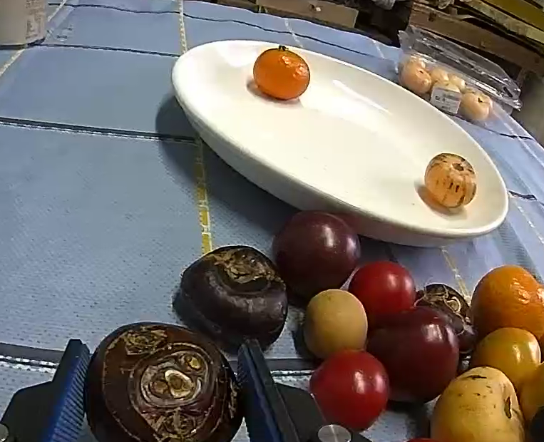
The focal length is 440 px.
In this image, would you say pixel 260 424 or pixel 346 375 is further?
pixel 346 375

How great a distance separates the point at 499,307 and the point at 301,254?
110mm

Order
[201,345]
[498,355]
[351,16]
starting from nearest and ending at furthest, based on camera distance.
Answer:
[201,345]
[498,355]
[351,16]

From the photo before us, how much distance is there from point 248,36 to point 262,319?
1.446 feet

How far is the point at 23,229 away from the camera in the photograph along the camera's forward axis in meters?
0.18

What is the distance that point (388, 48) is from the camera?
684 mm

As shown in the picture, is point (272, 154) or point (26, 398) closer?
point (26, 398)

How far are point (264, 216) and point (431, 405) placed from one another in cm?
13.1

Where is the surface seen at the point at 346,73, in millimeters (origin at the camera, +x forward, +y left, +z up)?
(405, -76, 140)

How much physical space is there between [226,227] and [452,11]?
4.801 ft

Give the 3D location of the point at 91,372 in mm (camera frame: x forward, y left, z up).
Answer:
(101, 45, -39)

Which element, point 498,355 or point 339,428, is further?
point 498,355

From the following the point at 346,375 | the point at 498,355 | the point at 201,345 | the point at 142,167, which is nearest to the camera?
the point at 201,345

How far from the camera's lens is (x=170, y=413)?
9.6cm

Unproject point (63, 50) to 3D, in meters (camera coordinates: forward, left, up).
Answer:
(0.352, 0.185, 0.163)

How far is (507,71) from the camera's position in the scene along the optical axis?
1522 millimetres

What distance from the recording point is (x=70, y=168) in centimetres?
22.3

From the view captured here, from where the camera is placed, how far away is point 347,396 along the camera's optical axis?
14.0 centimetres

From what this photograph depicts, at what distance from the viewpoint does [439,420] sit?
0.15 m

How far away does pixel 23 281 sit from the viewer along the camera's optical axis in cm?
15.9

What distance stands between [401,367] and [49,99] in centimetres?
27.8

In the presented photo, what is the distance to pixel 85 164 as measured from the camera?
0.23 metres

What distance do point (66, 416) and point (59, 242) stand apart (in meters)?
0.12
